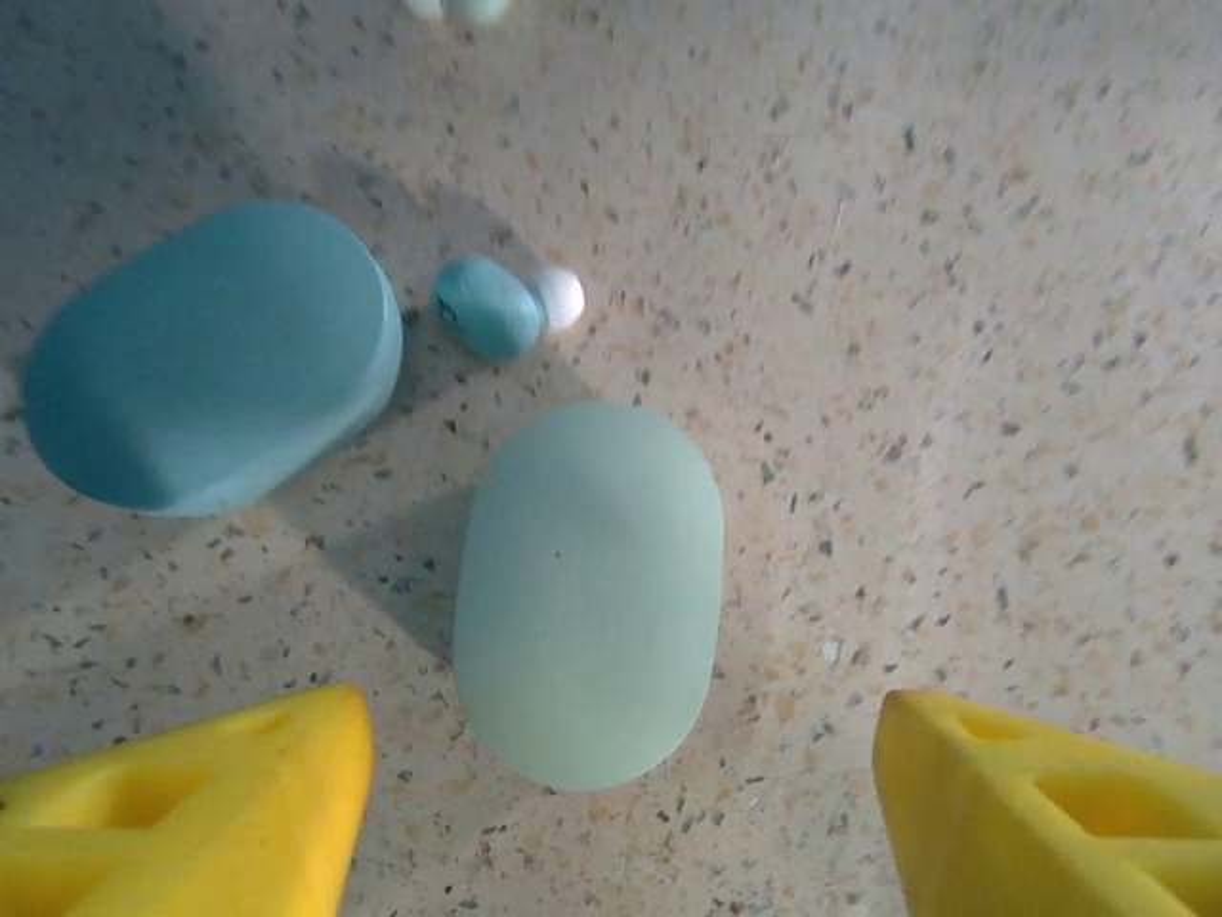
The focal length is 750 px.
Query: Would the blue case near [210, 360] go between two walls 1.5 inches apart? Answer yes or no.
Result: No
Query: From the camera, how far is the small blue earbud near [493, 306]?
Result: 5 inches
